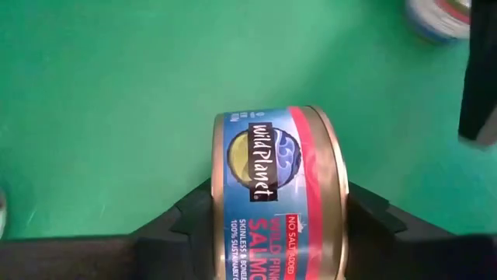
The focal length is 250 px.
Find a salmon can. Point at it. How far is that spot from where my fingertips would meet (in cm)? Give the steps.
Where the fingertips would meet: at (278, 183), depth ~ 10.9 cm
Salmon can: at (280, 187), depth ~ 7.9 cm
Ahead = object depth - fingertip depth = 7.9 - 10.9 = -3.0 cm
Right of the fingertips ~ -0.2 cm
Down from the fingertips ~ -0.4 cm
Straight-line distance = sqrt(ahead**2 + right**2 + down**2) = sqrt((-3.0)**2 + (-0.2)**2 + (-0.4)**2) = 3.0 cm
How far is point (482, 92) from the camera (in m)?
0.11
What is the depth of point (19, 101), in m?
0.16
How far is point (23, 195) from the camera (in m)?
0.14
